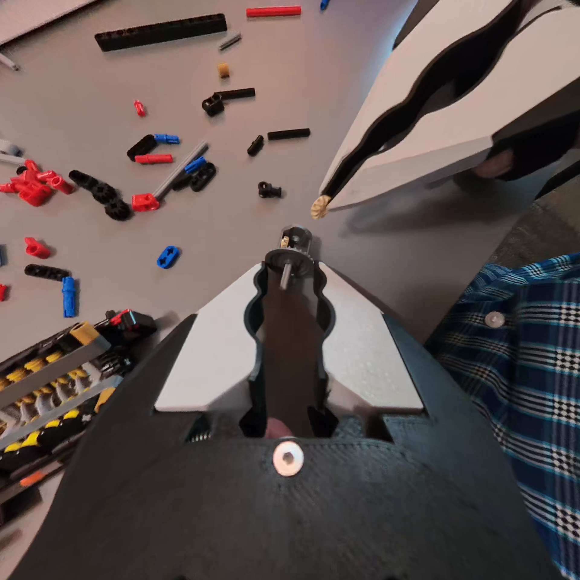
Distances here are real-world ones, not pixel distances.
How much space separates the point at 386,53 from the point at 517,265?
3.672 feet

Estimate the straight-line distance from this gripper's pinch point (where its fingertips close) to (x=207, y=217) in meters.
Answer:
0.07

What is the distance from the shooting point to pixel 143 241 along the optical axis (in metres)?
0.16

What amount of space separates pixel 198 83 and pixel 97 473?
0.24 meters

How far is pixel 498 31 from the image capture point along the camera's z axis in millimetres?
89

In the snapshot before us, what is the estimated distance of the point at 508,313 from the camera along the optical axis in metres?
0.14

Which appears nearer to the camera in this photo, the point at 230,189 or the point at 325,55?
the point at 230,189

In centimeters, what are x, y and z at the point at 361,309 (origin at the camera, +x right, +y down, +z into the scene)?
(2.8, 0.8, 9.6)

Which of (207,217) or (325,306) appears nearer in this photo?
(325,306)

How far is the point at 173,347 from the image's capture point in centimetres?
7.9

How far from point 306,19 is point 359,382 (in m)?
0.30

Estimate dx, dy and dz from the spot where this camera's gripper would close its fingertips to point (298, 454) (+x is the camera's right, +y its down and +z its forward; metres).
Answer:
(0.002, 0.050, -0.101)

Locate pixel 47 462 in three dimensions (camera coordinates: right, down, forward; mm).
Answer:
(-101, 72, 101)

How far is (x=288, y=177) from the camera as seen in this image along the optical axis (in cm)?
17.1

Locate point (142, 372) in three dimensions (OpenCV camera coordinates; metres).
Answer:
(-0.043, 0.024, 0.071)

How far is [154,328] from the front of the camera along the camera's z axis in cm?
13.5

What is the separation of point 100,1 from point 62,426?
1.084ft

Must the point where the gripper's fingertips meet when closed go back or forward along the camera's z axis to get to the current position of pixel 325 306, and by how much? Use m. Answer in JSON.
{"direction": "back", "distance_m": 0.051}

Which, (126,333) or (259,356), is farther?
(126,333)

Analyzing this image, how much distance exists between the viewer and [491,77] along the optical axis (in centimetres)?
8.4

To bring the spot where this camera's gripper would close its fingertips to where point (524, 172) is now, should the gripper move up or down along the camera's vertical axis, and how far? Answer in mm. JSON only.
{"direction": "up", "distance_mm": 38}

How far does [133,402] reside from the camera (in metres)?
0.06

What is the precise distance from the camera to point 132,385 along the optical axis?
68 millimetres

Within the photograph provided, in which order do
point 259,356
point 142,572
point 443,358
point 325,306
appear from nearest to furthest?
point 142,572 → point 259,356 → point 325,306 → point 443,358

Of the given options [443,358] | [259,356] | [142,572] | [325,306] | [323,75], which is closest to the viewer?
[142,572]

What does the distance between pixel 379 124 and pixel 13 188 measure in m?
0.23

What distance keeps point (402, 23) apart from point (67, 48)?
280 millimetres
